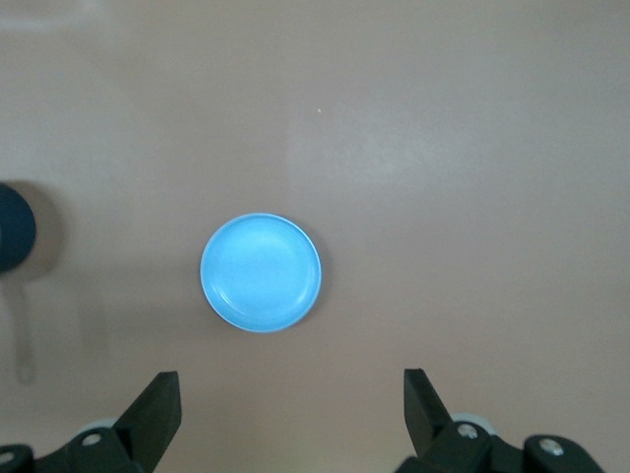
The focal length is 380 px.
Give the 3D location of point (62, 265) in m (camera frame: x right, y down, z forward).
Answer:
(-0.441, 0.048, 0.653)

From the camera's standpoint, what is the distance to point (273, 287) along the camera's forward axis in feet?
2.116

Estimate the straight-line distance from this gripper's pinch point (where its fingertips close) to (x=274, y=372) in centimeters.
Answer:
53.6

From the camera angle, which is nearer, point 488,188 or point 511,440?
point 488,188

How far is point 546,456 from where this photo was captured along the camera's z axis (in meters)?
0.091

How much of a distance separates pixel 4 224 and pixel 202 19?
1.454 ft

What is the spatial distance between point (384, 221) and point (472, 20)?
35.1cm

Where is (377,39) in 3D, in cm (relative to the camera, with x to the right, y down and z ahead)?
(9.7, -32.0, 61.1)

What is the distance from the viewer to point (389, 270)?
647 millimetres

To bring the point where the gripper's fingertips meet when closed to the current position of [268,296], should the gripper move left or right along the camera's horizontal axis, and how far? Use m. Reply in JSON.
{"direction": "left", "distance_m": 0.073}

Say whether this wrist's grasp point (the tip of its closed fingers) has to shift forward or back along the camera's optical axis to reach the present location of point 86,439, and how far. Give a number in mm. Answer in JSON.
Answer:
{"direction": "back", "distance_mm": 62}

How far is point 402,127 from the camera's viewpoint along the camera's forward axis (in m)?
0.624

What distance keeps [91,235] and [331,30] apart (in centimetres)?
52.7

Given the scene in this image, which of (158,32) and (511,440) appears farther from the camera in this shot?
(511,440)

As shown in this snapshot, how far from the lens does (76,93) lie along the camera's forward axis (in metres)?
0.625

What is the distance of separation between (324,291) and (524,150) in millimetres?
406

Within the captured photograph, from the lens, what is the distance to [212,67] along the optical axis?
619 millimetres

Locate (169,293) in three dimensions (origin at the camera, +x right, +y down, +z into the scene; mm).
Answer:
(-255, 95, 655)

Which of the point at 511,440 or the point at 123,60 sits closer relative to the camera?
the point at 123,60

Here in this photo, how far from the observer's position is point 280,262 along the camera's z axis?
642mm

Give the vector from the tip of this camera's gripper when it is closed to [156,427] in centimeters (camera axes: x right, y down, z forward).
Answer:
(-4.3, 0.3, -3.8)

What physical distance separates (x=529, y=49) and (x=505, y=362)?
523 mm

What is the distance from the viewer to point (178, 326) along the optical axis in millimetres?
660

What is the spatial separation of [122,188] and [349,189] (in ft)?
1.256

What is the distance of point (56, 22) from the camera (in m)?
0.614
